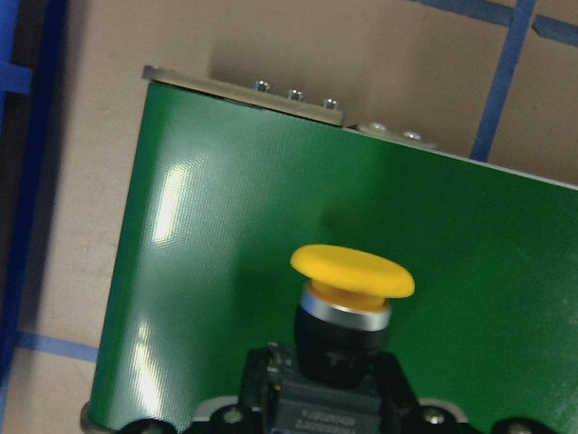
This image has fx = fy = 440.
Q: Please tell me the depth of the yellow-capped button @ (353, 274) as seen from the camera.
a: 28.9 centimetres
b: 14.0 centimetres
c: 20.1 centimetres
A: b
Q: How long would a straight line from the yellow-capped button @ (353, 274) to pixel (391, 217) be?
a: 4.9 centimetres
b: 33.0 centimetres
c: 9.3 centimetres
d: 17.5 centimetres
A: a
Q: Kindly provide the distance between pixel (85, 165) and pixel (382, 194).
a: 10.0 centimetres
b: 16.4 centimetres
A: b
